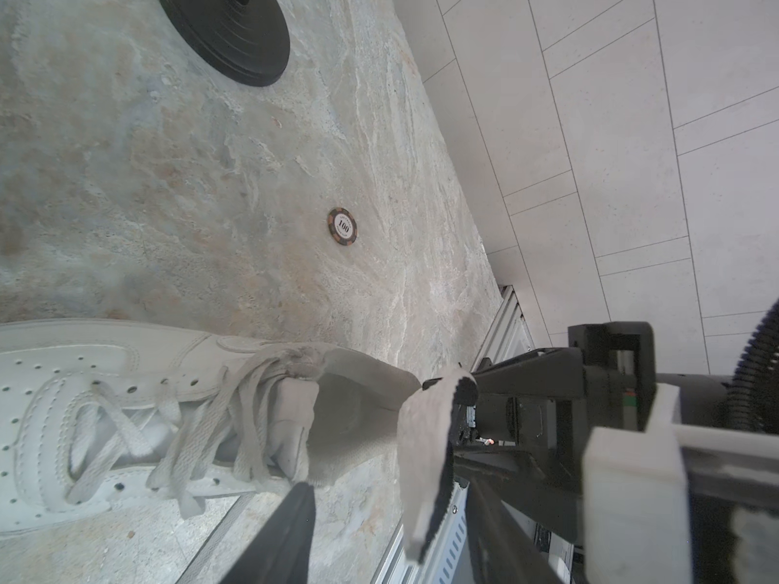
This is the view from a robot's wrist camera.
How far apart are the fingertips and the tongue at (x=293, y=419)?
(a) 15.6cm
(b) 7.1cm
(b) 7.1cm
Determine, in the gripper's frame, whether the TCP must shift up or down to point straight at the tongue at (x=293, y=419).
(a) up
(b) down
(b) down
